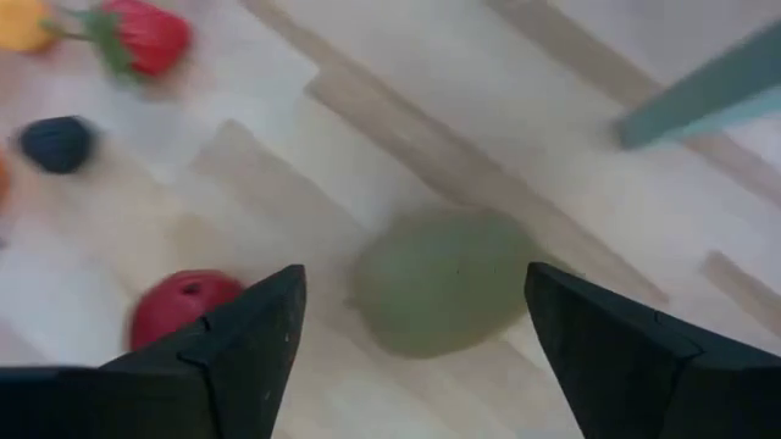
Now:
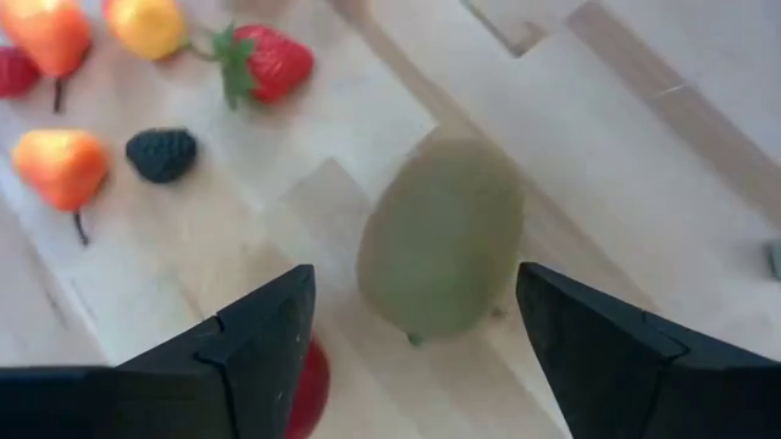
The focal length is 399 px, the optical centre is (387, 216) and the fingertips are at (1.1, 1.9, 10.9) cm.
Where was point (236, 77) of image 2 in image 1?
[113, 53]
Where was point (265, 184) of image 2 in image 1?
[169, 156]
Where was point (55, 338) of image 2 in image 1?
out of view
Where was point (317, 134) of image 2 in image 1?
[211, 100]
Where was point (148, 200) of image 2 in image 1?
[54, 191]
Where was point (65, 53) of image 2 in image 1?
out of view
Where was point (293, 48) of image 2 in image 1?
[166, 16]
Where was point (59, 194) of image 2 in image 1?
out of view
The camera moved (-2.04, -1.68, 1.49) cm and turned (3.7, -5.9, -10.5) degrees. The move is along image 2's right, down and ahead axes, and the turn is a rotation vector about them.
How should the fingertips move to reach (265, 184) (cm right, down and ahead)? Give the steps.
In image 1: (169, 156)
Lens distortion: small
With the camera's turn undone = (169, 156) rotated by (-3.7, 5.9, 10.5) degrees = (233, 151)
Disparity in y = 151 - 184 = -33 px
Pixels from centre = 151 - 216 = -65 px
Depth = (focal length × move down - pixels from centre × move ahead) / disparity = (399 × (-1.68) - (-65) × 1.49) / (-33) = (-670.32 - (-96.85)) / (-33) = -573.47 / (-33) = 17.4 cm
Right of the camera = (x - centre x) × depth / focal length = (265 - 387) × 17.4 / 399 = -5.3 cm
Down from the camera = (y - centre y) × depth / focal length = (184 - 216) × 17.4 / 399 = -1.4 cm
Offset = (right, down, depth) - fingertips = (-5.3, -1.4, 17.4) - (1.1, 1.9, 10.9) = (-6.4, -3.3, 6.5) cm
Between the fingers? no
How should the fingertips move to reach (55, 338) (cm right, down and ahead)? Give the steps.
In image 1: out of view, so can't triangulate
Depth by eye ≈ 17.7 cm
Right of the camera ≈ -15.0 cm
Down from the camera ≈ 5.5 cm
Offset = (right, down, depth) - fingertips = (-15.0, 5.5, 17.7) - (1.1, 1.9, 10.9) = (-16.1, 3.6, 6.8) cm
Between the fingers? no
